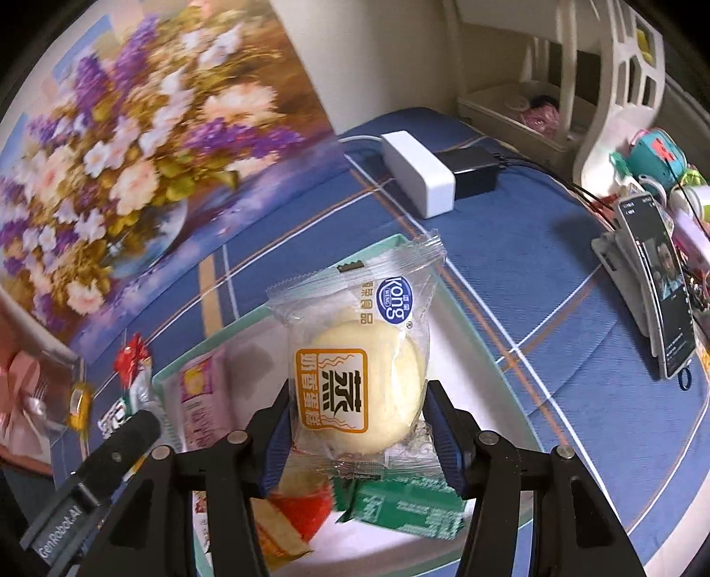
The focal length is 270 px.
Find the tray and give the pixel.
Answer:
(479, 346)

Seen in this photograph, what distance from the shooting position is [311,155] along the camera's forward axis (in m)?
0.29

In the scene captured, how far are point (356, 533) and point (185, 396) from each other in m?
0.18

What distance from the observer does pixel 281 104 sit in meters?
0.23

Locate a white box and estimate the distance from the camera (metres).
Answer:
(417,173), 0.218 metres

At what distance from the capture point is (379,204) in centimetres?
27.6

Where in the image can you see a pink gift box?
[22,400]

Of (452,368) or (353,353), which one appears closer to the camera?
(353,353)

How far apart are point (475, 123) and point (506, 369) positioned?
1.368 feet

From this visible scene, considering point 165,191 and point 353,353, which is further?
point 165,191

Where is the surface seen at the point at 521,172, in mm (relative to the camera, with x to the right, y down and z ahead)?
(192, -167, 250)

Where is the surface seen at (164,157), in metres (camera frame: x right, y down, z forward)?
(-0.220, -0.175, 0.211)

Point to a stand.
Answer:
(625,284)

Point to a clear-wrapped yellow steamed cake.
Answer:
(360,382)

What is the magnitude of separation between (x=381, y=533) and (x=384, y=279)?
175 millimetres

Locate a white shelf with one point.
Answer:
(577, 89)

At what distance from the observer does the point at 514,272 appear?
204 mm

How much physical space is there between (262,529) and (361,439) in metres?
0.13

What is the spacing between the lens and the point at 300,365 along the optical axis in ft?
0.29

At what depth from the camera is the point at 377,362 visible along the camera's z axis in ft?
0.28

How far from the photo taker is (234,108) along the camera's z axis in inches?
8.26

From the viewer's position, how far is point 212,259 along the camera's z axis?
1.035ft

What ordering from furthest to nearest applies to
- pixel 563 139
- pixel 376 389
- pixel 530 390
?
pixel 563 139, pixel 530 390, pixel 376 389
